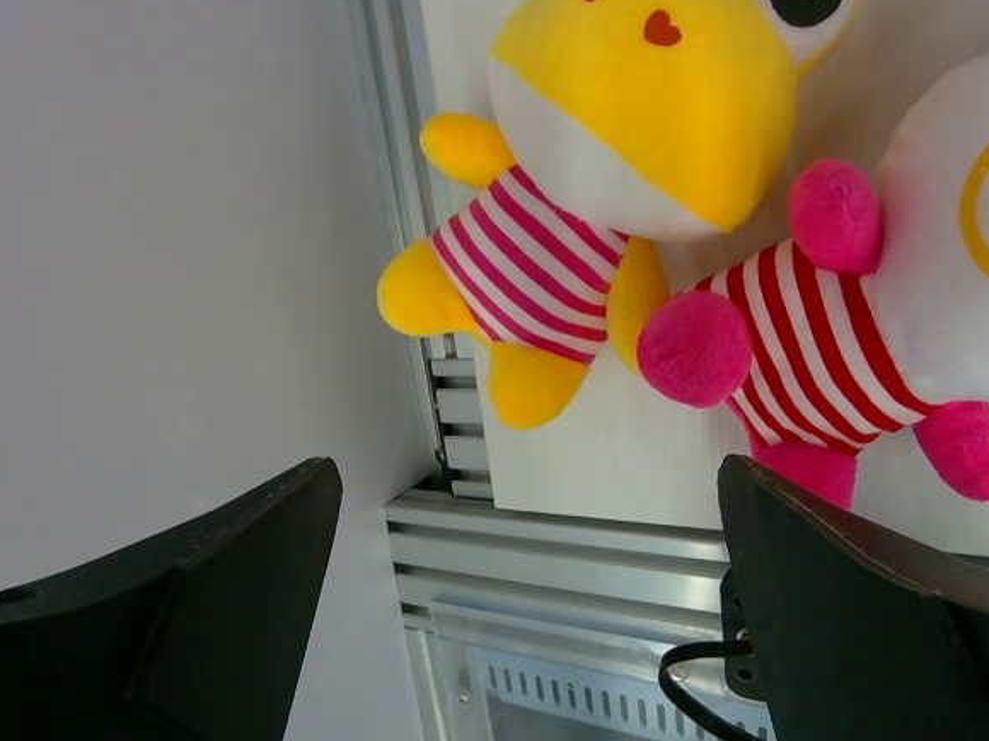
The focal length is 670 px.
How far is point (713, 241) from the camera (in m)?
0.283
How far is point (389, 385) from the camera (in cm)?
42.9
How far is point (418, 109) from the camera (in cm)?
35.3
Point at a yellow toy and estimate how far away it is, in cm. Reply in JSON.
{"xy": [643, 94], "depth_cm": 20.5}
